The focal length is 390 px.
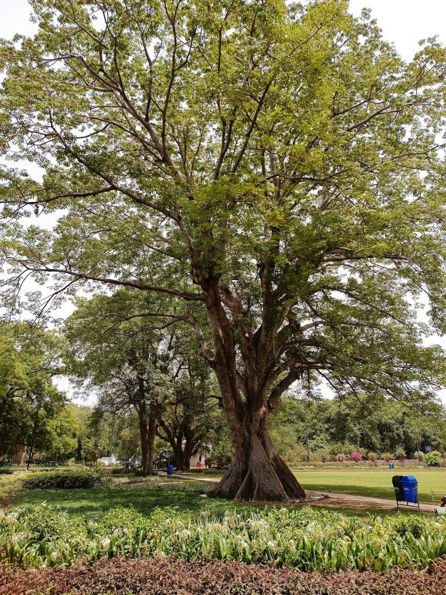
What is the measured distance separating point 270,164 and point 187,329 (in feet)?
34.8

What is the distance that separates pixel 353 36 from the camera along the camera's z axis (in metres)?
12.2

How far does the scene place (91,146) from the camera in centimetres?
1060

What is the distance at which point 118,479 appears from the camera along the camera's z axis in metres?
21.1

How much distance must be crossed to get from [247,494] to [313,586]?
9091 mm

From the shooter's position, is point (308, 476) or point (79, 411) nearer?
point (308, 476)

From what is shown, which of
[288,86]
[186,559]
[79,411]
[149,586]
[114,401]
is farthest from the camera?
[79,411]

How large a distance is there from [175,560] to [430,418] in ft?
31.6

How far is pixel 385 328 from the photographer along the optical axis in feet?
39.9

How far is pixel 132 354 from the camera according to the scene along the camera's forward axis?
22375 millimetres

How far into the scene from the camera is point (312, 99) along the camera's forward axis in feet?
30.3

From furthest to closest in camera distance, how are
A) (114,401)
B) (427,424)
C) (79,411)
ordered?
1. (79,411)
2. (114,401)
3. (427,424)

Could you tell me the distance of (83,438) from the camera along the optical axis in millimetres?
45375

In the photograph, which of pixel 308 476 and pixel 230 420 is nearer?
pixel 230 420

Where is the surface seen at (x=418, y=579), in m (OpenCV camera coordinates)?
(1.80, 2.60, 3.58)

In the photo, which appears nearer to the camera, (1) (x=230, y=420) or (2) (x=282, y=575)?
(2) (x=282, y=575)

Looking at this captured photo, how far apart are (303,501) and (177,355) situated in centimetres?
1437

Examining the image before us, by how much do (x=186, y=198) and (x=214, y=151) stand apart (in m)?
4.55

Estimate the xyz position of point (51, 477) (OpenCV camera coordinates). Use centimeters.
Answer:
(-741, 779, 1673)

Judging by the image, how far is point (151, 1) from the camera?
30.7 ft

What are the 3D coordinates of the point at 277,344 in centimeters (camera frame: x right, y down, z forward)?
(186, 161, 1317)

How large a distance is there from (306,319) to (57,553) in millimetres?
11299

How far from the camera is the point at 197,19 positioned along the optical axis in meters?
8.82
